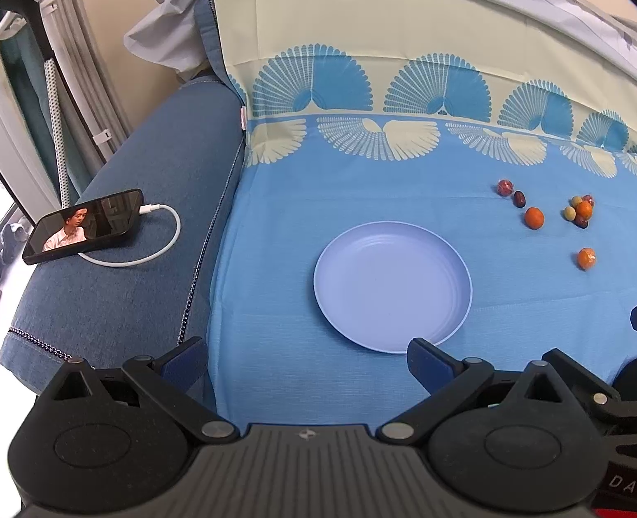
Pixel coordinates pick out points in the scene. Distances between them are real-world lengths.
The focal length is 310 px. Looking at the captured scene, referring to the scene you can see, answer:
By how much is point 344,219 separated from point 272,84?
36.0 centimetres

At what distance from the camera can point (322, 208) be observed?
0.50 m

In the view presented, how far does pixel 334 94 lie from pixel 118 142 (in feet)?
2.27

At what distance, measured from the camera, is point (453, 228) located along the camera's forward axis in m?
0.45

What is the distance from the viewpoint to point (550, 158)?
0.55m

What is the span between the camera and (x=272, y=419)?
29.2 centimetres

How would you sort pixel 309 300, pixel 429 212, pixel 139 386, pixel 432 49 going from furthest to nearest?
pixel 432 49 > pixel 429 212 > pixel 309 300 > pixel 139 386

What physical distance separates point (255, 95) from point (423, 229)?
46.2cm

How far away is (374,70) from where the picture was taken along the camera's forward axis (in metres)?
0.57

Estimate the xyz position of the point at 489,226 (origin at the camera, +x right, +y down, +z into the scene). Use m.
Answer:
(0.279, -0.053, 0.442)

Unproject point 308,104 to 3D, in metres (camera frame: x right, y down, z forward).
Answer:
(-0.020, -0.343, 0.619)

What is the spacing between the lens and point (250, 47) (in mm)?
533

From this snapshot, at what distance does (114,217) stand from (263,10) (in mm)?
539

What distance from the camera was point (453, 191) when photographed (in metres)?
0.50

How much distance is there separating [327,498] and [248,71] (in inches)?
27.72

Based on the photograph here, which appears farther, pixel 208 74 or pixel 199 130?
pixel 208 74

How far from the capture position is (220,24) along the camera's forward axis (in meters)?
0.50

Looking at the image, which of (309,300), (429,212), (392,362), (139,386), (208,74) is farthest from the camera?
(208,74)

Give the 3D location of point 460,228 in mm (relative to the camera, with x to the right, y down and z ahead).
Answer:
(225, -50, 447)

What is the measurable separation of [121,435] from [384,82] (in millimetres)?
715

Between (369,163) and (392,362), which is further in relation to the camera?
(369,163)

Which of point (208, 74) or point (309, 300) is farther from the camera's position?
point (208, 74)

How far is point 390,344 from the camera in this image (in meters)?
0.33
